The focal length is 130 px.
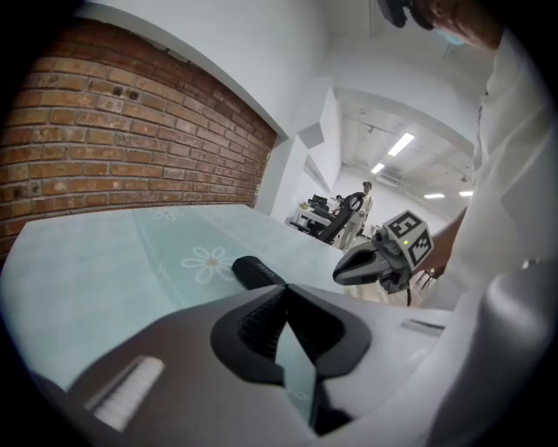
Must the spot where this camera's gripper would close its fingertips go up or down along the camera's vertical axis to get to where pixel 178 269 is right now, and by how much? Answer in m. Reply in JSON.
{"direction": "down", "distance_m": 0.055}

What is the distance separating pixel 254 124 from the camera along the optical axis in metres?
0.816

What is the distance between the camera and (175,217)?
0.450 metres

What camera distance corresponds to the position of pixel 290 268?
41.6cm

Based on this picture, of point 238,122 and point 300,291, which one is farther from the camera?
point 238,122

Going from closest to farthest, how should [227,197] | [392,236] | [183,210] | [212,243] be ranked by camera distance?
[392,236] < [212,243] < [183,210] < [227,197]

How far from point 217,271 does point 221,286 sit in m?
0.052

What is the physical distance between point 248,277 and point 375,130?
12.834ft

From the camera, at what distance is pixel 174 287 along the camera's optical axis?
0.205 meters

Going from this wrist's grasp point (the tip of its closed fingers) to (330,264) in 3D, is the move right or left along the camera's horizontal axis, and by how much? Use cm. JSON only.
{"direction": "right", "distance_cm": 20.6}

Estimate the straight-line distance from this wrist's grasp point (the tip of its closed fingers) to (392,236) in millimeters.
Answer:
210

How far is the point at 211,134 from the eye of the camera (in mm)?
603

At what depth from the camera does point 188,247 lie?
13.12 inches

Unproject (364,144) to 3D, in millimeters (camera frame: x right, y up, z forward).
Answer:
(2585, 2401, 3309)

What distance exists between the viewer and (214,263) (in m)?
0.322

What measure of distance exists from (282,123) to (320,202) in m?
1.801

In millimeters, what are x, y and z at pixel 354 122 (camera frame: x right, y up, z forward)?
(1772, 2381, 2450)

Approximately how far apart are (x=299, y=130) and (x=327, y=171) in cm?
223.2

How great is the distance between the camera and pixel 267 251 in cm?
46.7

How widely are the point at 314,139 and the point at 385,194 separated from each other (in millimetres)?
5035

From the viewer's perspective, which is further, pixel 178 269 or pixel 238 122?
pixel 238 122

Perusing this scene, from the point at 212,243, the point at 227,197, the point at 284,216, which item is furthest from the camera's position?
the point at 284,216

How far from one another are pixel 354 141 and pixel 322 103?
11.616ft

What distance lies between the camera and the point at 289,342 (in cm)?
19.0

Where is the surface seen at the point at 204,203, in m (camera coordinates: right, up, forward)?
(-0.482, 0.117, 0.767)

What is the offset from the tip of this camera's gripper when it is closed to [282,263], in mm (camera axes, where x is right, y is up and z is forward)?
(1, -85, 321)

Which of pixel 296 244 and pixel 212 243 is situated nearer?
pixel 212 243
